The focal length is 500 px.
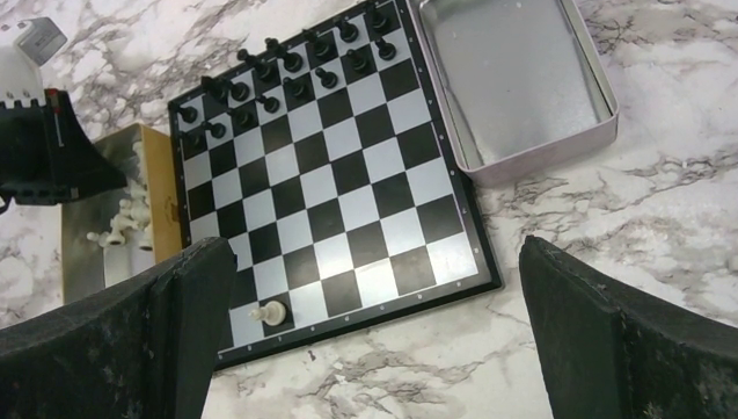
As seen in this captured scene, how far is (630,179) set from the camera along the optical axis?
0.348m

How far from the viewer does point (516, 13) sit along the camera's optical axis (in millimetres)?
405

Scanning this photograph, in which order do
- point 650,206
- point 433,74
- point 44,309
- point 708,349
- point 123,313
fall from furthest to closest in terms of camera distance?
point 44,309
point 433,74
point 650,206
point 123,313
point 708,349

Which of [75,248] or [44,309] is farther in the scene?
[44,309]

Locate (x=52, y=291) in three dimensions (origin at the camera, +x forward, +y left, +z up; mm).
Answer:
(577, 352, -91)

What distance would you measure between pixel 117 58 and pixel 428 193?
45.1 cm

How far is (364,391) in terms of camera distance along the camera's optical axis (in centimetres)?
40.2

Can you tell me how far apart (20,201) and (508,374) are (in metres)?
0.440

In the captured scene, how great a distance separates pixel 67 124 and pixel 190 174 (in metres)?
0.112

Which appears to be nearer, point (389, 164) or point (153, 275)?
point (153, 275)

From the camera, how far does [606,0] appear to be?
1.242 feet

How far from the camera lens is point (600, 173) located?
0.357 meters

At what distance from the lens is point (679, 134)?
34.0 cm

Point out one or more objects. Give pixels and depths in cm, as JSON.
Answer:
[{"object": "board", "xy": [362, 240], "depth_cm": 40.9}]

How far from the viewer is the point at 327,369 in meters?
0.419

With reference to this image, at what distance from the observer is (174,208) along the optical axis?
0.498 metres

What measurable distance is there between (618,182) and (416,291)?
167mm

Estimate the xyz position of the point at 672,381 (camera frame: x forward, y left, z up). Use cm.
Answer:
(6.7, -4.1, -2.3)
